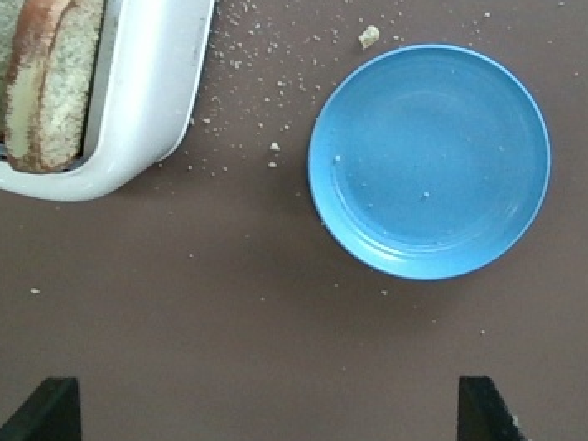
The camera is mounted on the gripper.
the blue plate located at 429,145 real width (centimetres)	19.6
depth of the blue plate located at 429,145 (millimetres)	538
